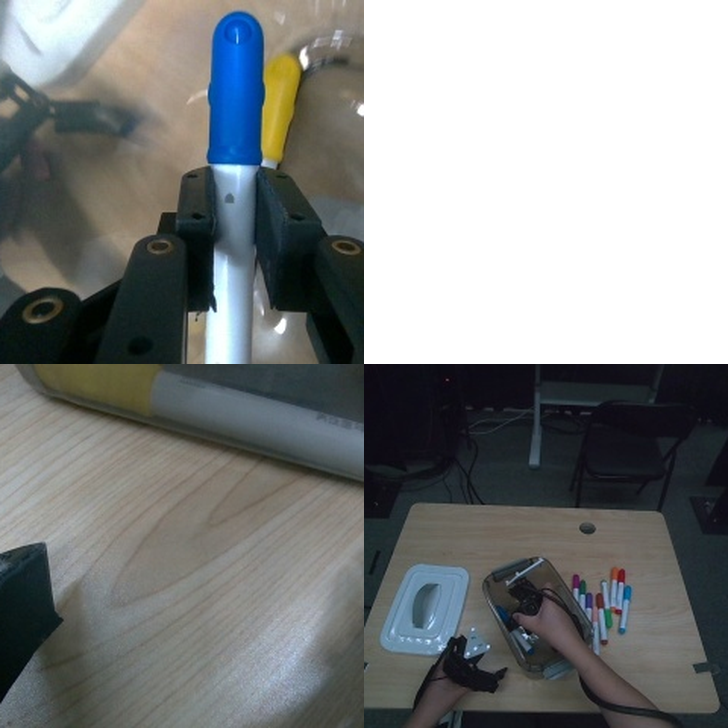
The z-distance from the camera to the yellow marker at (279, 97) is one hundred forty millimetres.
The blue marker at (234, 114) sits one hundred three millimetres from the camera.
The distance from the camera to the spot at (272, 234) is eighty-three millimetres.
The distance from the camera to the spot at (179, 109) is one hundred eighty millimetres.
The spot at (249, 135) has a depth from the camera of one hundred four millimetres.
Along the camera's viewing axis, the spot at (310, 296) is seventy-five millimetres out.
